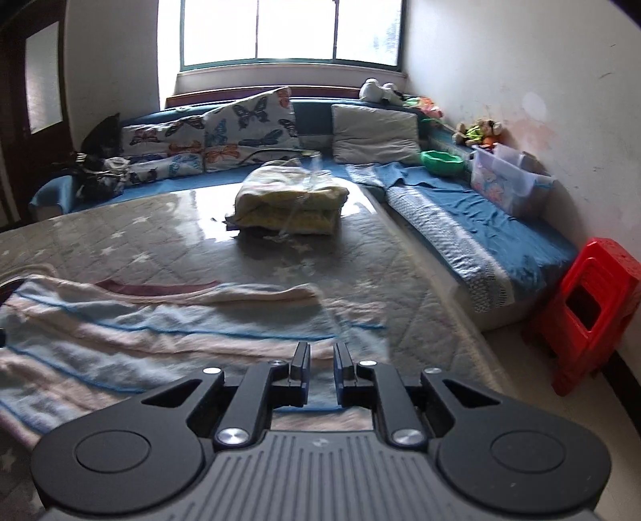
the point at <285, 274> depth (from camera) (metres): 0.32
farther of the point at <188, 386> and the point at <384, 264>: point at <384, 264>
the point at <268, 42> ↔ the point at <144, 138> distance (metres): 1.47
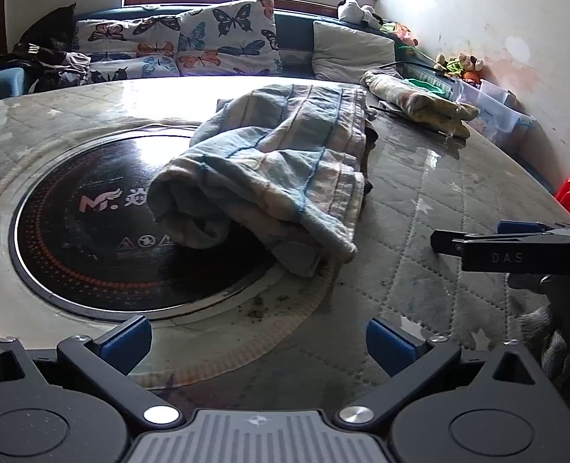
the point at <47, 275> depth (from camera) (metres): 0.18
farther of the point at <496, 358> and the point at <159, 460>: point at <496, 358>
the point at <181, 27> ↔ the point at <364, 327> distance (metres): 1.84
